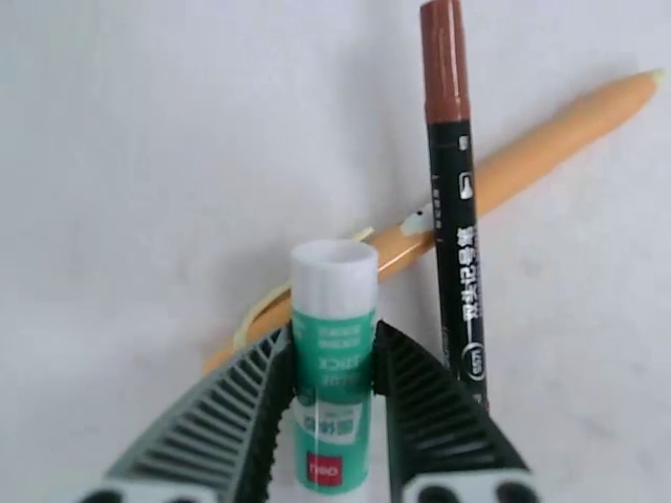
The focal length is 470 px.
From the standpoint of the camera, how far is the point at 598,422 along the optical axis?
0.149 metres

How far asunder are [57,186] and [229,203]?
1.81 inches

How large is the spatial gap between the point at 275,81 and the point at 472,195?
0.200ft

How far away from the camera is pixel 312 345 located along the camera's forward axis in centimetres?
10.7

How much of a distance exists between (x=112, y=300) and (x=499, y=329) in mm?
112

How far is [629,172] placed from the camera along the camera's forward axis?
5.50 inches

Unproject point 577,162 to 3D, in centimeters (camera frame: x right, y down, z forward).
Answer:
(7.0, -2.6, 13.8)

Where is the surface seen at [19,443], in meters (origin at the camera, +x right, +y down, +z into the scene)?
(-0.092, 0.055, 0.137)

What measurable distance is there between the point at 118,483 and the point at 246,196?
78 mm

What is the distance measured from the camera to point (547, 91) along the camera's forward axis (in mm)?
135

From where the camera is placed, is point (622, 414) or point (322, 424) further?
point (622, 414)

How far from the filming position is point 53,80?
0.412ft

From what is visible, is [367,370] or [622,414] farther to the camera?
[622,414]

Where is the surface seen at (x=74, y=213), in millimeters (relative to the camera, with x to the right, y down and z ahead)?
(-72, -11, 130)

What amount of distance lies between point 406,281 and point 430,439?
0.059 metres

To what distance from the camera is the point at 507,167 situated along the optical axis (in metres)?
0.132

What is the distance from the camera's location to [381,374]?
0.110 metres

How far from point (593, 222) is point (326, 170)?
0.264 ft

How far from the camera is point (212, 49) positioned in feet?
0.417

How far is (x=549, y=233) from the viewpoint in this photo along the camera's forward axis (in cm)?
14.0
